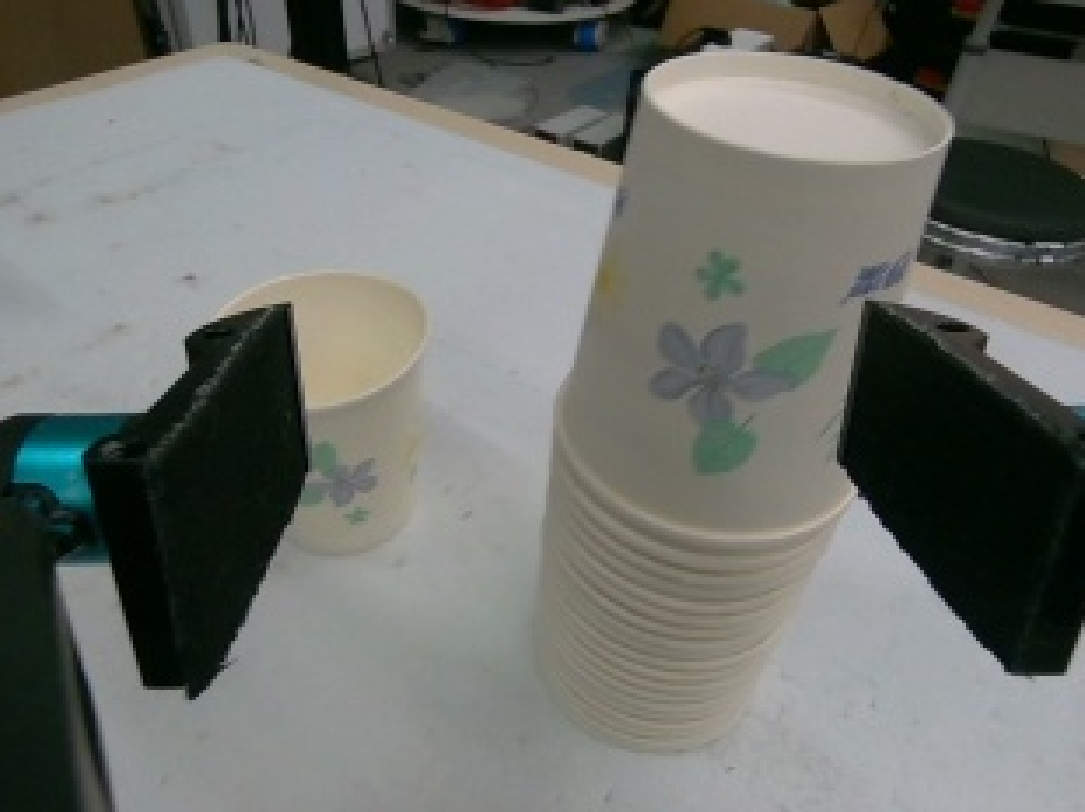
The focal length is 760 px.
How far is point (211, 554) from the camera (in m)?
0.074
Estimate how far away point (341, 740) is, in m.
0.222
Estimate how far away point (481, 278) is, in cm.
41.7
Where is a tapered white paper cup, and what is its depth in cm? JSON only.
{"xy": [789, 145], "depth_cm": 12.8}
